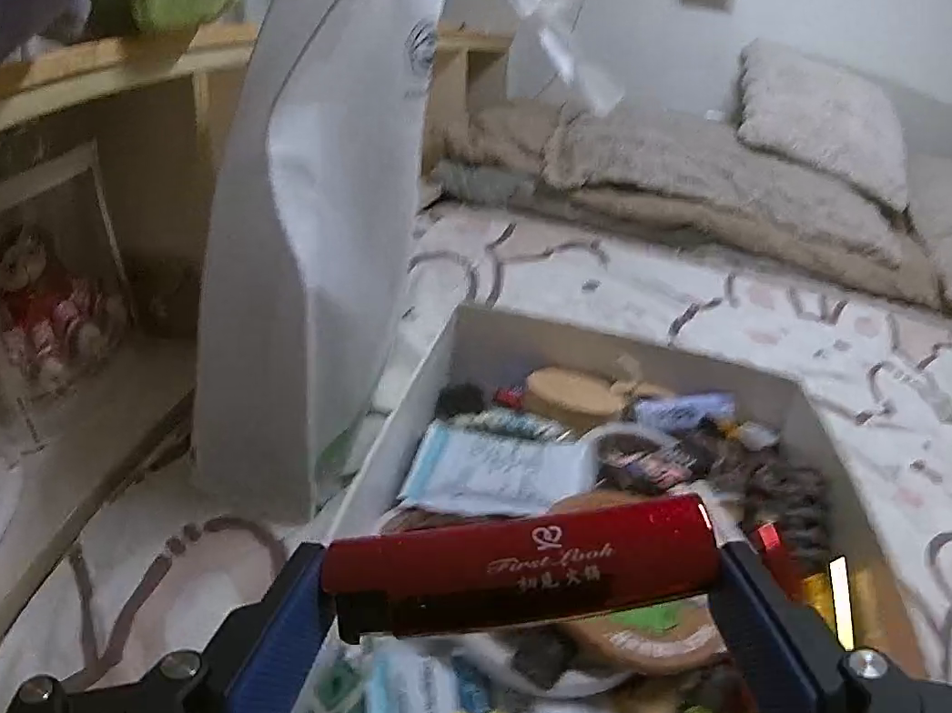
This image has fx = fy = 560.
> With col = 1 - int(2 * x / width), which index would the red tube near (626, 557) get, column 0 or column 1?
column 0
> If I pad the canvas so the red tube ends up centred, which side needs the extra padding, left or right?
right
